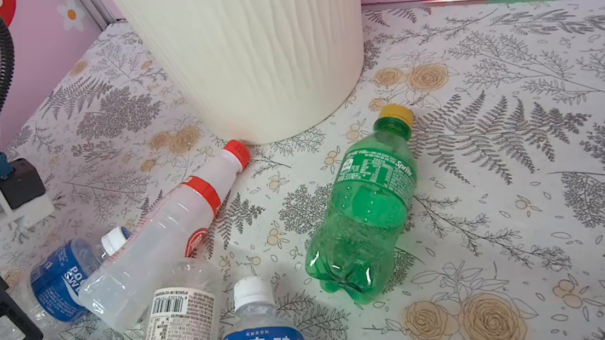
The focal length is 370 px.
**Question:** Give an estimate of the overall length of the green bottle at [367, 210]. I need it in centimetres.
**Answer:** 15.9 cm

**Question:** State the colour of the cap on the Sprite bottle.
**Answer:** The cap is yellow.

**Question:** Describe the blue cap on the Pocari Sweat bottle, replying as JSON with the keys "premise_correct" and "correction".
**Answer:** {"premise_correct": false, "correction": "The cap on the Pocari Sweat bottle is white, not blue."}

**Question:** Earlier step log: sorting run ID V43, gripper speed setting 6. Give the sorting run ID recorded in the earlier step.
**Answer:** Run ID V43

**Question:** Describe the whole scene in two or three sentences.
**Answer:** Several plastic bottles lie on a surface covered with a floral and fern-leaf pattern, in front of a large cream-white container with a ribbed texture. Some have printed labels. Parts of dark equipment show at the left edge, and a pink surface is visible in the upper left corner.

